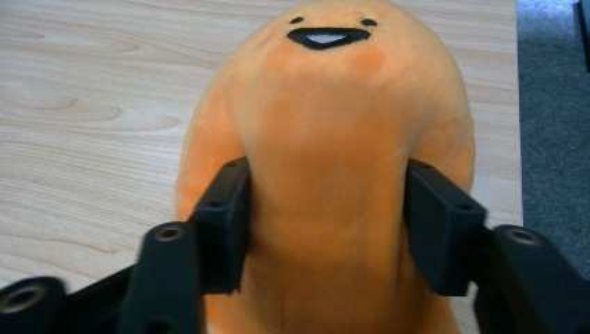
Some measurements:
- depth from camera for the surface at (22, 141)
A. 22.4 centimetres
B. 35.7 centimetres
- A
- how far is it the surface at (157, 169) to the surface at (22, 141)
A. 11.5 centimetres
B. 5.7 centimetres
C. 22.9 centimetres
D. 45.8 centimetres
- A
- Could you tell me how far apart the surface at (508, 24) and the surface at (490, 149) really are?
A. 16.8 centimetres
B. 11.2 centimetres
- B
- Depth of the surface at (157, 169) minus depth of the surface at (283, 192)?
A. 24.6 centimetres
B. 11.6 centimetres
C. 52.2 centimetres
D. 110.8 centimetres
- B
